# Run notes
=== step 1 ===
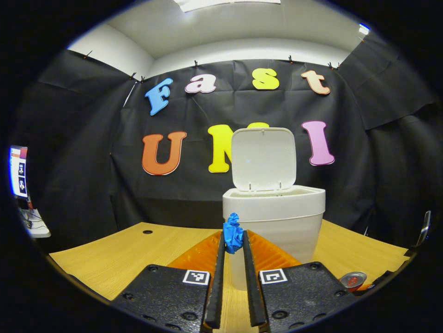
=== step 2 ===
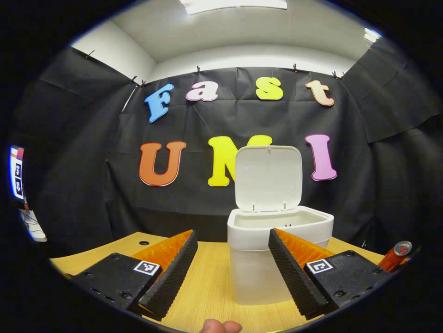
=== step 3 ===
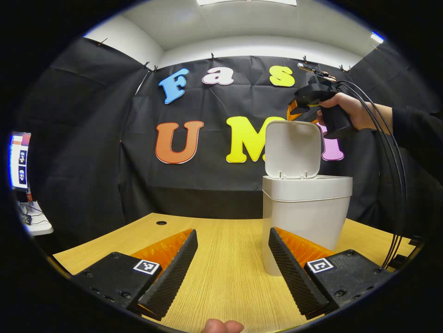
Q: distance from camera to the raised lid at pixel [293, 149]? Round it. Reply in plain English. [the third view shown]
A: 16 inches.
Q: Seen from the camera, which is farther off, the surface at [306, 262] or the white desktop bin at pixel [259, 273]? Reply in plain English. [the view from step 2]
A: The white desktop bin at pixel [259, 273] is further away.
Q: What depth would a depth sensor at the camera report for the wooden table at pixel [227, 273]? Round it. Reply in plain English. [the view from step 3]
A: About 11 inches.
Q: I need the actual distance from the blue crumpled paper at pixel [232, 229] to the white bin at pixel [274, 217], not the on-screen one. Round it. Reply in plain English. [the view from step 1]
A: Estimated: 4 inches.
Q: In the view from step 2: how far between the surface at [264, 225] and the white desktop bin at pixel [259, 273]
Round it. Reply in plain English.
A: I get 7 inches.
